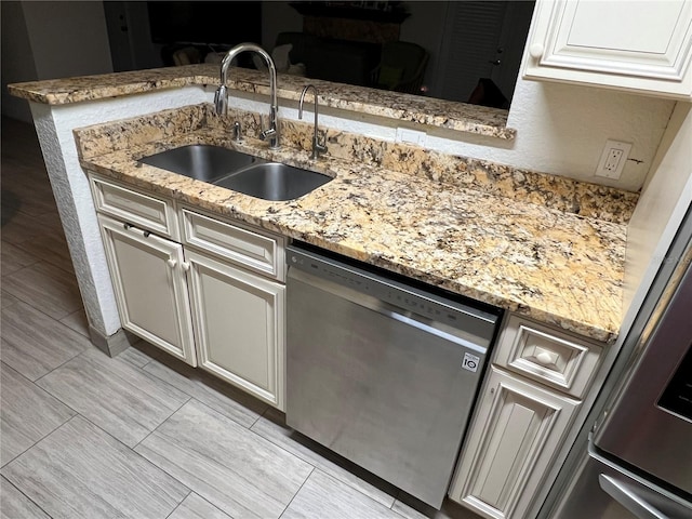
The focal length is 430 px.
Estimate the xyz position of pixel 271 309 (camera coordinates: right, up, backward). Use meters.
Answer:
(-0.24, -0.16, -1.38)

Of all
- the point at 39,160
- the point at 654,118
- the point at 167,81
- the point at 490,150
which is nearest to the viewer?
the point at 654,118

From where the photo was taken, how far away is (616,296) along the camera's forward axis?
0.97 m

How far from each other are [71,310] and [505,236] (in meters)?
2.13

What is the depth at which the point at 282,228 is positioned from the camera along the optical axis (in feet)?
3.87

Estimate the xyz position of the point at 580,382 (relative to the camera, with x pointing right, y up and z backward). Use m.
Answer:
(0.53, -0.28, -0.97)

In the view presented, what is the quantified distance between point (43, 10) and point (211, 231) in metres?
4.58

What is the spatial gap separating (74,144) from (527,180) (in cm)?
154

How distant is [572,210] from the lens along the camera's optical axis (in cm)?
136

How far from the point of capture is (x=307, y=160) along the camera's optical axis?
1.64 metres

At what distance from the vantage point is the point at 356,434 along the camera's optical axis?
137 cm

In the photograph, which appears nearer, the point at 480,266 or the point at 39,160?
the point at 480,266

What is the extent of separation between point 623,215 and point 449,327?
71 centimetres

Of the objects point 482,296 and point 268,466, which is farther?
point 268,466

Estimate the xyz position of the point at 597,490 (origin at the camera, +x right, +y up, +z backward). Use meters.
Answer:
(0.56, -0.51, -0.96)

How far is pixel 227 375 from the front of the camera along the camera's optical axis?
166 centimetres

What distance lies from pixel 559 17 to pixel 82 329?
2.27 m

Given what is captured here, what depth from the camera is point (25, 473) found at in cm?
146

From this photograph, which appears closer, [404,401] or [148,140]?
[404,401]

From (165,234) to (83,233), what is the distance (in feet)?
1.34

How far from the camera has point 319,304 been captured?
1219 mm

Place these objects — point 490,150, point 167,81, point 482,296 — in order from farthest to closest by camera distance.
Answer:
point 167,81 > point 490,150 > point 482,296

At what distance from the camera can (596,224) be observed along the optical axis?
4.29ft
